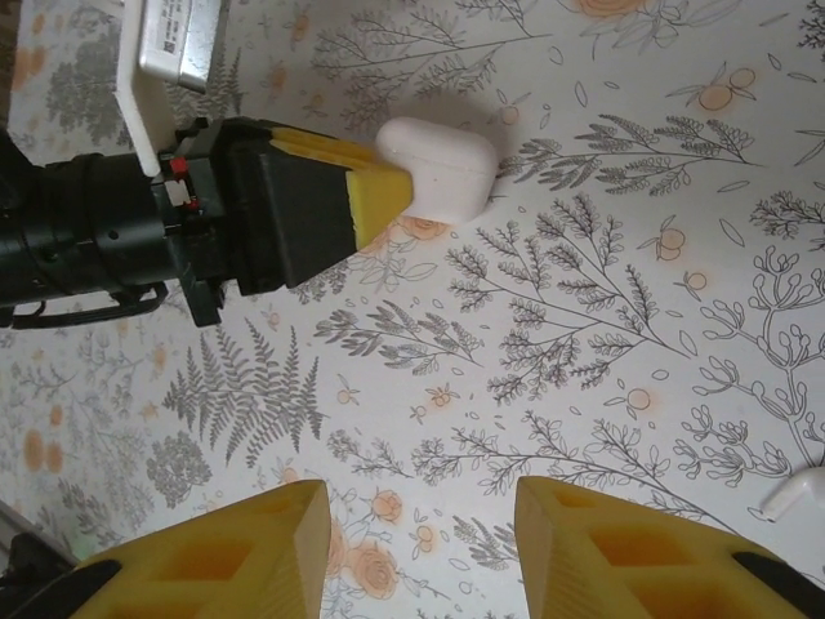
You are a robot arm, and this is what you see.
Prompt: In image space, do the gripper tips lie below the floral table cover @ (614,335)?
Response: yes

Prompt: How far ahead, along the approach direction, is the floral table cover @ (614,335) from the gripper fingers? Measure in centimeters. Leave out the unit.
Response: 12.6

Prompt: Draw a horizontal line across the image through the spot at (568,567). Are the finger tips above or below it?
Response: above

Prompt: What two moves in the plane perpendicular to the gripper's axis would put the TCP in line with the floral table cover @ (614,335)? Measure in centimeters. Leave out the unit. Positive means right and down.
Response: [8.7, 3.3]

